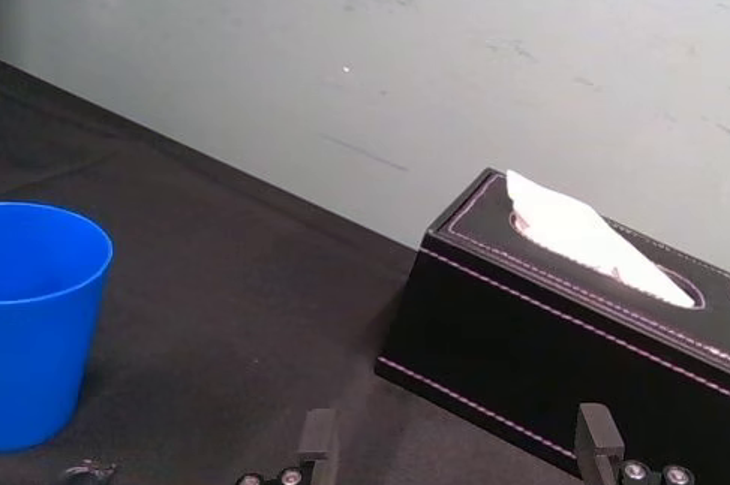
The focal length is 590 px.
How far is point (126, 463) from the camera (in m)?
0.239
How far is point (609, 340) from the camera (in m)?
0.274
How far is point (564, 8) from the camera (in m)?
0.598
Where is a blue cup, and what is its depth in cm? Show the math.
Pixel: (18, 267)
Edge pixels: (23, 204), (23, 446)
Apparent size = 446 - 204 = 242 px
True size ≈ 9.5 cm
Distance from the camera = focal length * true size / apparent size = 590 * 9.5 / 242 = 23.2 cm
